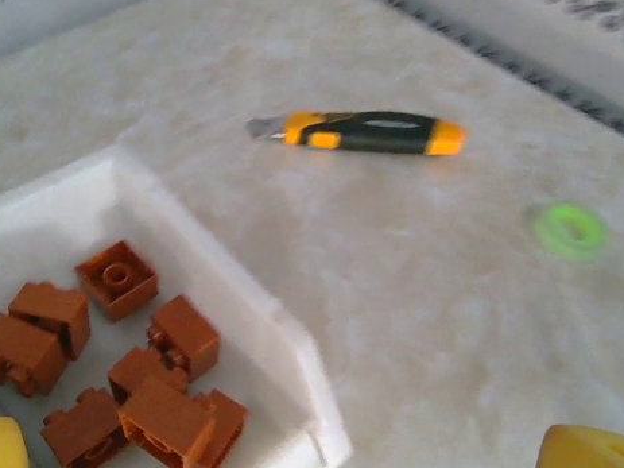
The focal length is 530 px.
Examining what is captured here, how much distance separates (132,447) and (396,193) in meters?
0.24

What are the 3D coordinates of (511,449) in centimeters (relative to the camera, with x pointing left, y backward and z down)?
(-10.5, -28.0, 11.3)

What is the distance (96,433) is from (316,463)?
0.09 metres

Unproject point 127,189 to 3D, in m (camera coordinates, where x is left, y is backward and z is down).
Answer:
(0.092, -0.259, -0.022)

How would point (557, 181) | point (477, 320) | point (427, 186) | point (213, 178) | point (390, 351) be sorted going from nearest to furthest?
point (390, 351)
point (477, 320)
point (213, 178)
point (427, 186)
point (557, 181)

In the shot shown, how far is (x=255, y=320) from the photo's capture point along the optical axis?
8.75 inches

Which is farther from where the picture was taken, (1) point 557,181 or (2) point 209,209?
(1) point 557,181

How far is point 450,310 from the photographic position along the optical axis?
12.93 inches

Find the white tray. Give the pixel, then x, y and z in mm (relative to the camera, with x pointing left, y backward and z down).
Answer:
[266, 333], at (19, -221, 42)

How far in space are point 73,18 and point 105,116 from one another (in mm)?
131

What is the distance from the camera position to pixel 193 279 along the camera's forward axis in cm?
25.2

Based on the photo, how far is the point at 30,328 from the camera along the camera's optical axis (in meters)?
0.24

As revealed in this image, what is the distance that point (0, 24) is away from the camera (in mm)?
402

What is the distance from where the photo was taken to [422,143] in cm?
39.5

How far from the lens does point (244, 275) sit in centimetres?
22.7

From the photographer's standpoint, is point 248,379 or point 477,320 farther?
point 477,320

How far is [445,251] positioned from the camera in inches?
14.09

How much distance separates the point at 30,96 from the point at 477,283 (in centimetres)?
34.4

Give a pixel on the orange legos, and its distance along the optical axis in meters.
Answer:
[165, 417], 0.194 meters
